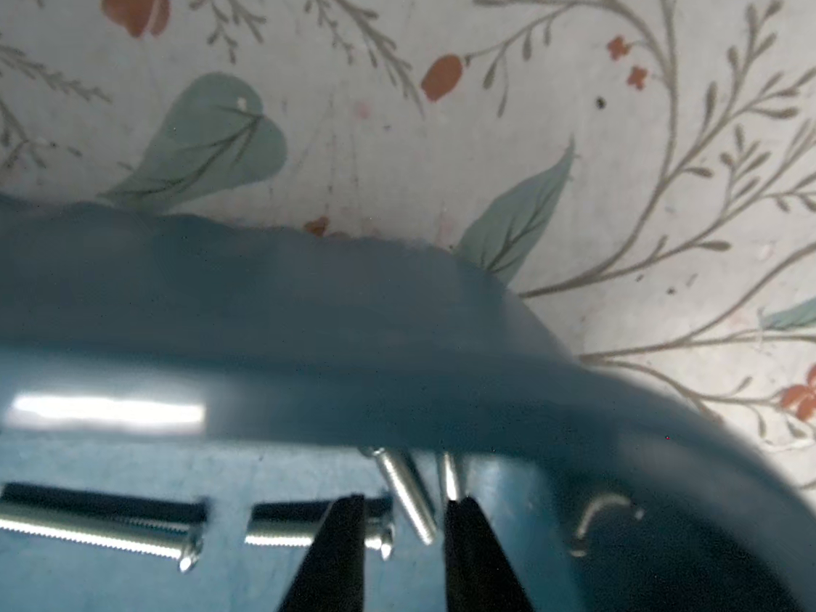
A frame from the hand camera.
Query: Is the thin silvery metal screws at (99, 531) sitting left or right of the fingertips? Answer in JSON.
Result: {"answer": "left"}
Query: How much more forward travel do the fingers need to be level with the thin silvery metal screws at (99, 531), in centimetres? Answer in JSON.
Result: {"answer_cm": 0.7}
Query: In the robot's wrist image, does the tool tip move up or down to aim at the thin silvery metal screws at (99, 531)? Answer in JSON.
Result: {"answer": "down"}
